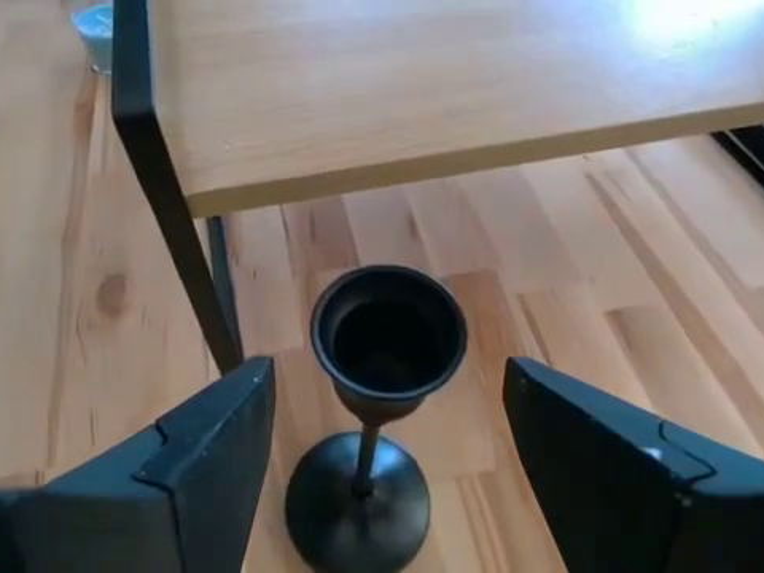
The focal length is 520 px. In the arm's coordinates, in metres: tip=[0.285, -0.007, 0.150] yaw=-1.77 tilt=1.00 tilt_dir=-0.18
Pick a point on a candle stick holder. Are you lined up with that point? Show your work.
Candle stick holder: pixel (389, 319)
Where the gripper would land if it went straight down: (399, 382)
Offset right in the picture ~ -0.002 m
Offset up in the picture ~ 0.012 m
Picture right, in the arm's axes = (cos(yaw), sin(yaw)) = (cos(-1.77), sin(-1.77)) = (-0.198, -0.980)
Picture up, in the arm's axes = (-sin(yaw), cos(yaw)) = (0.980, -0.198)
Move = offset right * picture right + offset up * picture up = -0.002 * (-0.198, -0.980) + 0.012 * (0.980, -0.198) = (0.012, 0.000) m
New position = tip + move = (0.285, -0.007) + (0.012, 0.000) = (0.297, -0.007) m
Distance to move = sqrt(0.012**2 + 0.000**2) = 0.012 m
Lined up (within 0.02 m)? 0.012 < 0.02, so yes
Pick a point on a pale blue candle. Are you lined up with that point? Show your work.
Pale blue candle: pixel (97, 38)
Where the gripper would land if it went straight down: (399, 382)
Offset right in the picture ~ -0.217 m
Offset up in the picture ~ 0.353 m
Picture right, in the arm's axes = (cos(yaw), sin(yaw)) = (cos(-1.77), sin(-1.77)) = (-0.198, -0.980)
Picture up, in the arm's axes = (-sin(yaw), cos(yaw)) = (0.980, -0.198)
Move = offset right * picture right + offset up * picture up = -0.217 * (-0.198, -0.980) + 0.353 * (0.980, -0.198) = (0.389, 0.143) m
New position = tip + move = (0.285, -0.007) + (0.389, 0.143) = (0.674, 0.136) m
Distance to move = sqrt(0.389**2 + 0.143**2) = 0.414 m
Lined up (within 0.02 m)? 0.414 >= 0.02, so no
